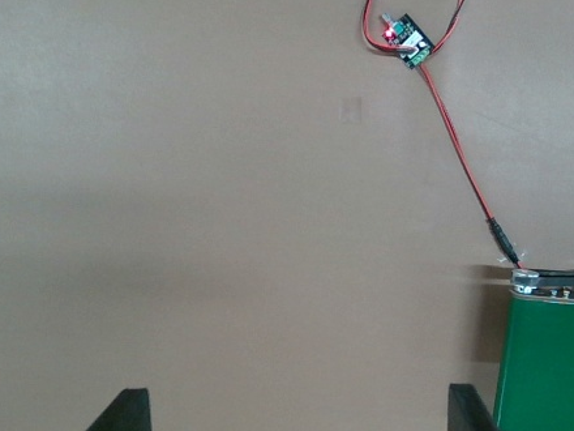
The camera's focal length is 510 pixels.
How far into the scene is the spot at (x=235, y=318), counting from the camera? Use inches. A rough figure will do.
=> Approximately 23 in.
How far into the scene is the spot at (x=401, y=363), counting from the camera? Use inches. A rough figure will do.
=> Approximately 23 in.
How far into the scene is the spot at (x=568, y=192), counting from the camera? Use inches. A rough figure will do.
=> Approximately 22 in.
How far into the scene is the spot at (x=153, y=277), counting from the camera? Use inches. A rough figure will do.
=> Approximately 23 in.
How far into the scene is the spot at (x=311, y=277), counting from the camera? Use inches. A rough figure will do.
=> Approximately 23 in.
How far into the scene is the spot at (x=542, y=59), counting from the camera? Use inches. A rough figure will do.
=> Approximately 21 in.
